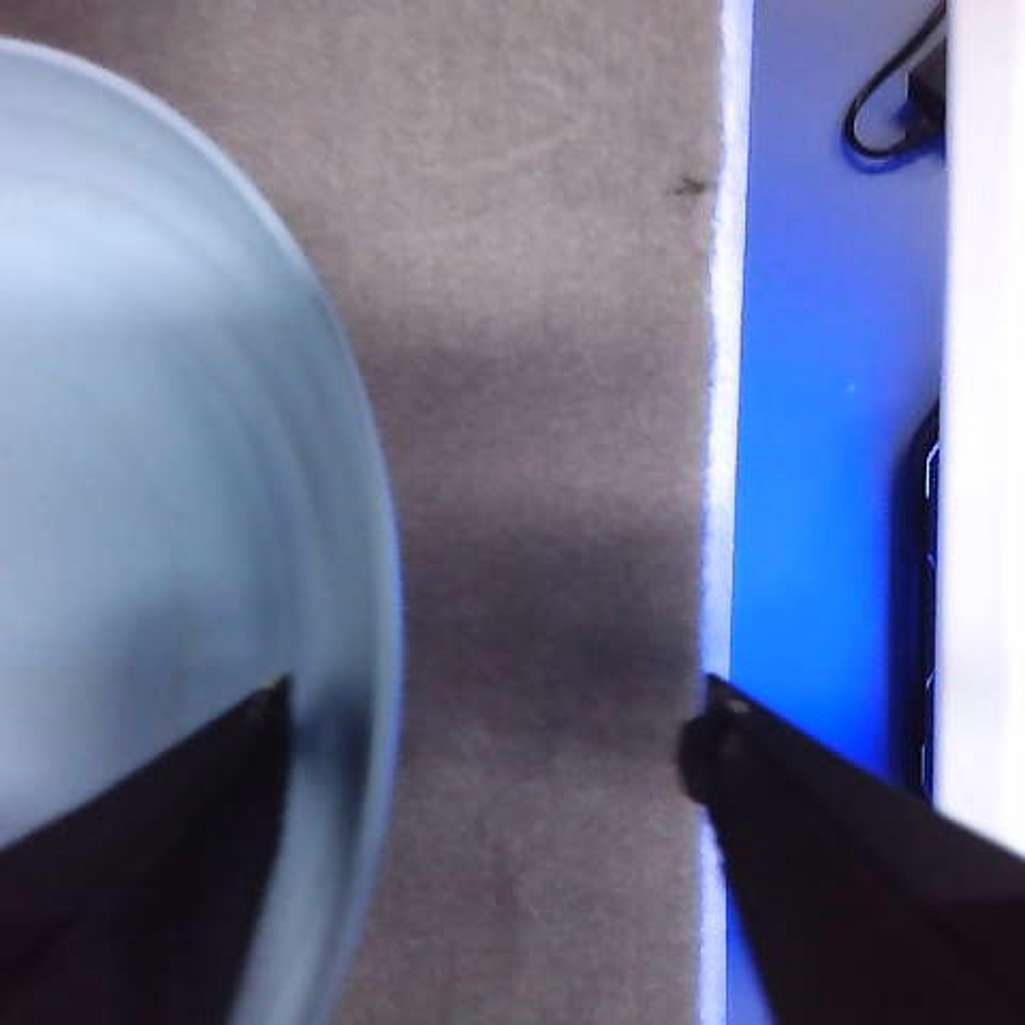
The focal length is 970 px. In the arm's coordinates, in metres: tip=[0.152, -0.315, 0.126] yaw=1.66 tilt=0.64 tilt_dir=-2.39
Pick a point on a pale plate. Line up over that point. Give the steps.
Pale plate: pixel (33, 492)
Where the gripper would land: (697, 678)
Gap right in the picture ~ -0.079 m
Gap up in the picture ~ 0.035 m
Picture right, in the arm's axes = (cos(yaw), sin(yaw)) = (cos(1.66), sin(1.66)) = (-0.089, 0.996)
Picture up, in the arm's axes = (-sin(yaw), cos(yaw)) = (-0.996, -0.089)
Move = gap right * picture right + gap up * picture up = -0.079 * (-0.089, 0.996) + 0.035 * (-0.996, -0.089) = (-0.028, -0.082) m
Target = tip + move = (0.152, -0.315) + (-0.028, -0.082) = (0.124, -0.397) m
Distance to move = sqrt((-0.028)**2 + (-0.082)**2) = 0.087 m
Lined up to begin with (within 0.02 m)? 0.087 >= 0.02, so no
